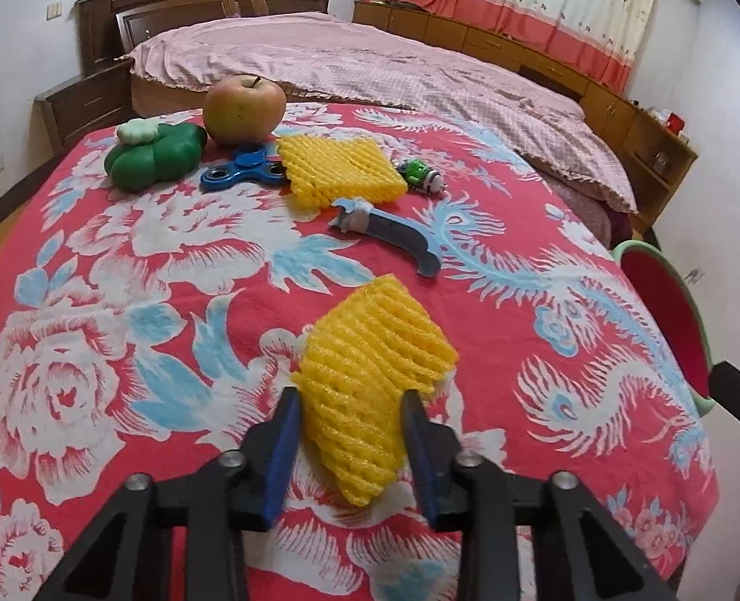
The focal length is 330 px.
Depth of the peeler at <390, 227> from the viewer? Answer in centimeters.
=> 19.5 centimeters
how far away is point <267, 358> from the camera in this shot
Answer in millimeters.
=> 141 millimeters
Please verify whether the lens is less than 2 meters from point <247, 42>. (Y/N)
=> Y
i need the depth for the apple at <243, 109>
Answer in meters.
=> 0.218 meters
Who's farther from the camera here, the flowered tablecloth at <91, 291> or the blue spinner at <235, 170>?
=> the blue spinner
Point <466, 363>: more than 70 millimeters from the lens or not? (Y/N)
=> Y
